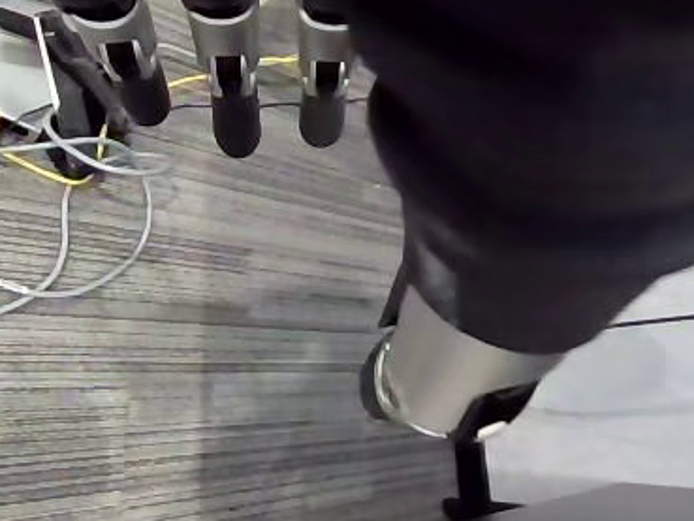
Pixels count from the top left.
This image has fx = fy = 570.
Prompt: the depth at the spot at x=243, y=251 (mm)? Number only.
Response: 755

Prompt: Check if the spot at x=252, y=251 is closer to camera than the spot at x=567, y=110. (Y/N)
Response: N

Prompt: Report the depth value at the spot at x=627, y=345. (Unit: mm) Number only.
Response: 799

